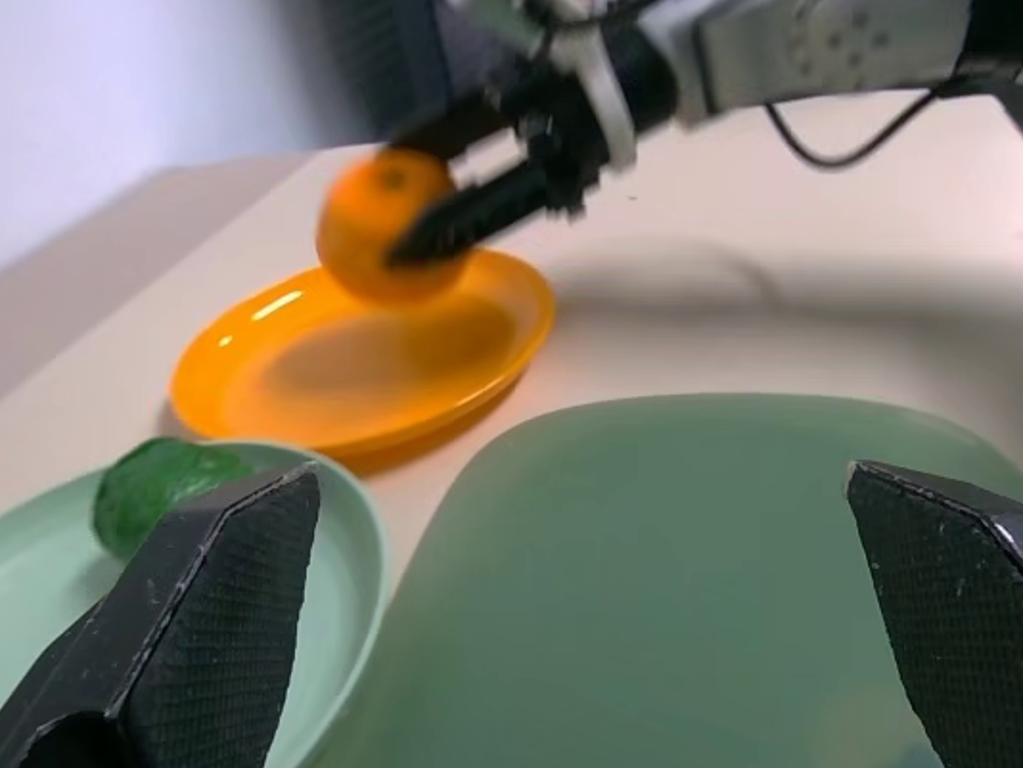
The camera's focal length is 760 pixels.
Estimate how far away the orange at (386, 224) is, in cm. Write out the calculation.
True size: about 6.8 cm
Opposite edges: (376, 155), (399, 302)
Size in the image = sqrt((399 - 376)^2 + (302 - 155)^2) = 149 px
Depth = focal length * true size / size in the image = 760 * 6.8 / 149 = 34.7 cm
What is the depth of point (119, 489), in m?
0.275
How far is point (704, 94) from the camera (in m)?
0.325
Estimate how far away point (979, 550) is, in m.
0.072
